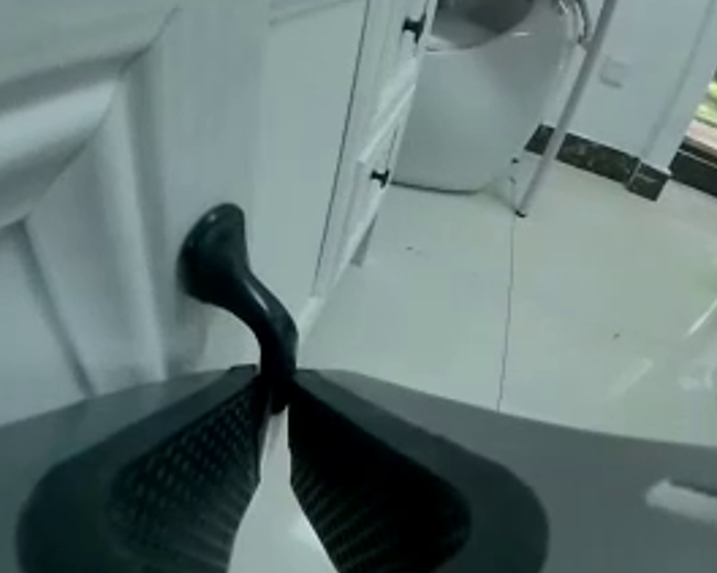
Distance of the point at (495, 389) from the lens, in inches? 32.0 in
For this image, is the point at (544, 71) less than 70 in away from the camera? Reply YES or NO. YES
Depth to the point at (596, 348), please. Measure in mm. 918 mm
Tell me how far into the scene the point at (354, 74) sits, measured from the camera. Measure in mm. 296 mm
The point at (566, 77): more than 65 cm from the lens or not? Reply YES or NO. YES
